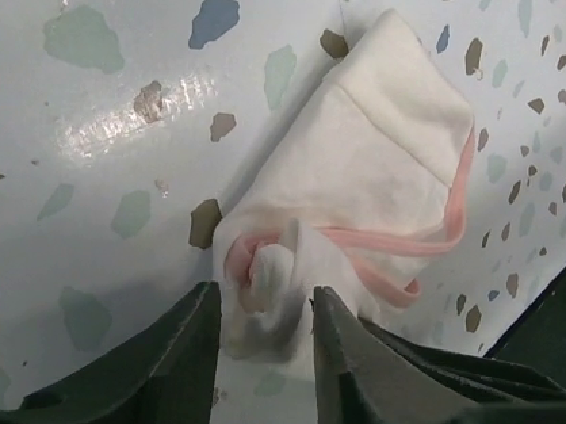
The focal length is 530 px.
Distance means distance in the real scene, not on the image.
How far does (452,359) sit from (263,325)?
88 millimetres

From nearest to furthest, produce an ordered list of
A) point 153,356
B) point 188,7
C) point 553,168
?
point 153,356
point 188,7
point 553,168

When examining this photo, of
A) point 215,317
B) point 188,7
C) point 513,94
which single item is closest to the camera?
point 215,317

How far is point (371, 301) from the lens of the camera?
19.9 cm

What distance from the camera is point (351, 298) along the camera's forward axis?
186 millimetres

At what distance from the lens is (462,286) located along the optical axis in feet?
0.911

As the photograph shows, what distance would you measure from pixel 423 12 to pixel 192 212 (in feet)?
0.394

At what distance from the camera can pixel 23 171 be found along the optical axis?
0.130 meters

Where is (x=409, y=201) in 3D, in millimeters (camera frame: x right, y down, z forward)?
(48, -4, 198)

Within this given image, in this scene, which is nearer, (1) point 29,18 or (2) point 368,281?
(1) point 29,18

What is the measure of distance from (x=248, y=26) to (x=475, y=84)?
12.7 centimetres

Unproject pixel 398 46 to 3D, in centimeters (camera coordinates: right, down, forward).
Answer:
(4.0, -5.6, 17.9)

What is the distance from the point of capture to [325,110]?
171 mm

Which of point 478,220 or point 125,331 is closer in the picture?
point 125,331

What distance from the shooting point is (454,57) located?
0.731 feet

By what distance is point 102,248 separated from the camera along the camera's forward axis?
147mm

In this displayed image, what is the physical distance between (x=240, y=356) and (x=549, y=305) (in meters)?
0.266

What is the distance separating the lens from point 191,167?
158 mm

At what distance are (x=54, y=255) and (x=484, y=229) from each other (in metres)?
0.214

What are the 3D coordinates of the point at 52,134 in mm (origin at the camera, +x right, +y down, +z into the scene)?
(-57, -19, 131)

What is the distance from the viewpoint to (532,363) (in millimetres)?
359

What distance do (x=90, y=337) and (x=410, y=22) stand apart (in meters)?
0.159

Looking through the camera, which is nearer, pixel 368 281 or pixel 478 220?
pixel 368 281
